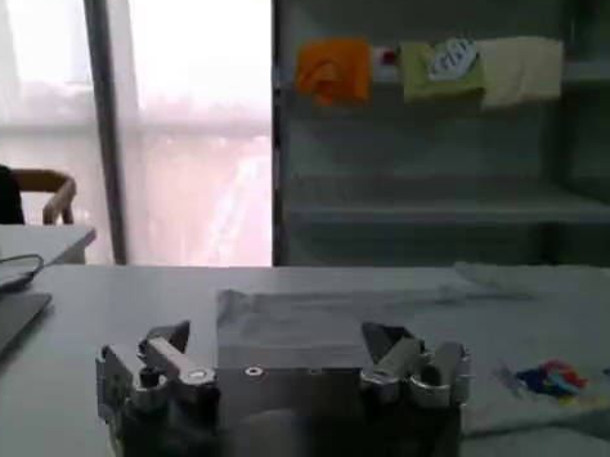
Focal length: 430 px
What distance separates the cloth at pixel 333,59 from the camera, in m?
1.021
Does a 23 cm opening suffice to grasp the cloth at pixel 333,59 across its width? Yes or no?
yes
